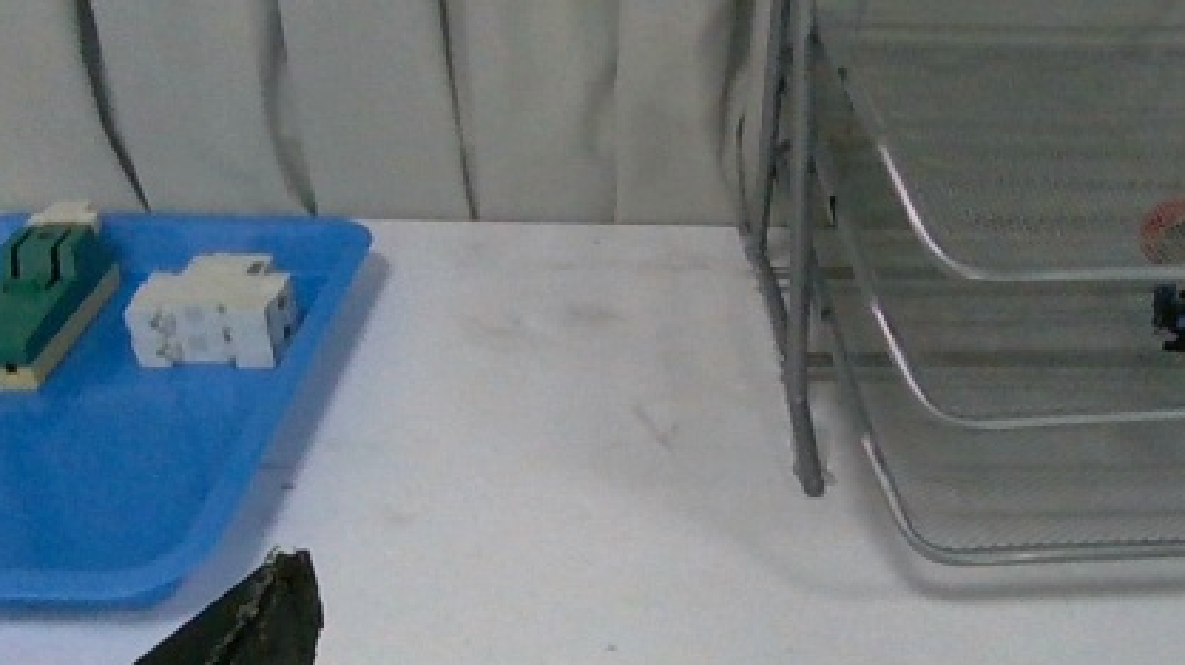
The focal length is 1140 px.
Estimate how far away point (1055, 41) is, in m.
0.677
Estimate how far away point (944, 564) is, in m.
0.437
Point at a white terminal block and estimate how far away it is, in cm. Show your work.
Pixel: (223, 308)
Edges: (126, 311), (296, 311)
Size in pixels = 296 - 126 = 170 px
Real size ~ 8.3 cm
Depth = focal length * real size / size in pixels = 1140 * 8.3 / 170 = 55.7 cm
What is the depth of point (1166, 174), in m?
0.629
